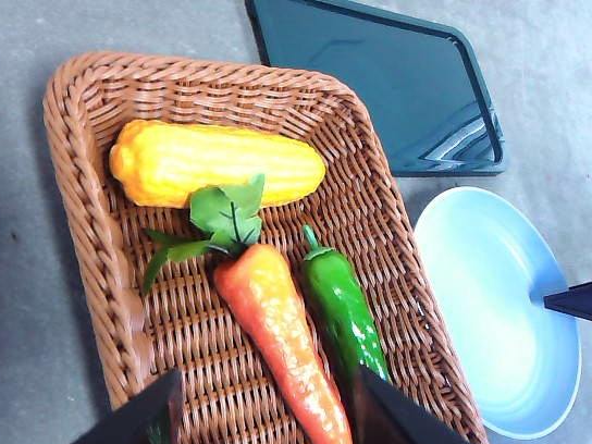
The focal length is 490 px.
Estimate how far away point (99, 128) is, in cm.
25.1
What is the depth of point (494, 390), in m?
0.394
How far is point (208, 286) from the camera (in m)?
0.288
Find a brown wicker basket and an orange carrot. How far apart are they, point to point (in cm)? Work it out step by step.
Brown wicker basket: pixel (180, 327), depth ~ 27.2 cm
Orange carrot: pixel (255, 283), depth ~ 26.4 cm
Difference in the image plane ~ 4.8 cm
Depth difference = 27.2 - 26.4 = 0.8 cm
Total distance = sqrt(difference in the image plane**2 + depth difference**2) = sqrt(4.8**2 + 0.8**2) = 4.9 cm
